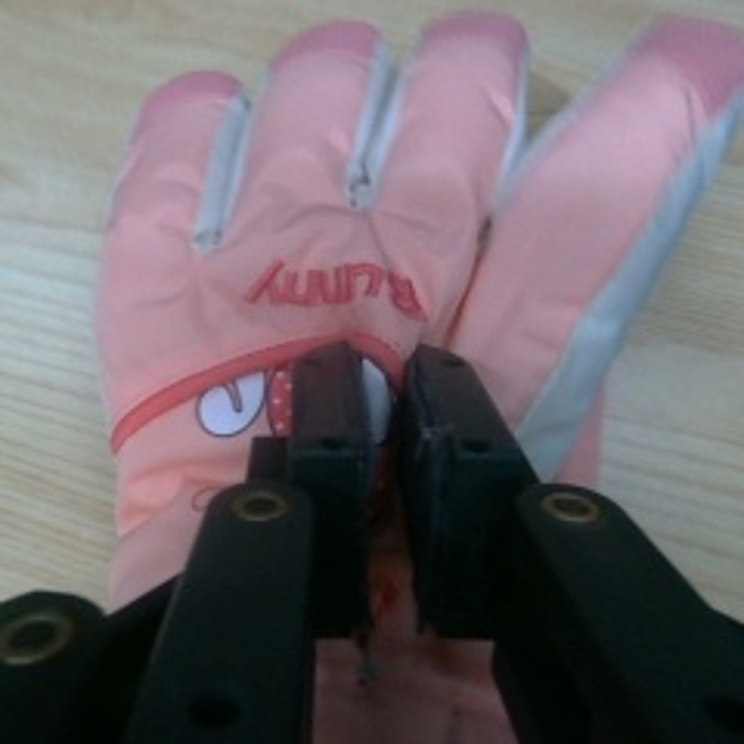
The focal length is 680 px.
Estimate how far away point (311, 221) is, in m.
0.117
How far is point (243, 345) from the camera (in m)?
0.107
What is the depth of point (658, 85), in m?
0.117
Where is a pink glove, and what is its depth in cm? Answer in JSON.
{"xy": [345, 209], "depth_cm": 12.1}
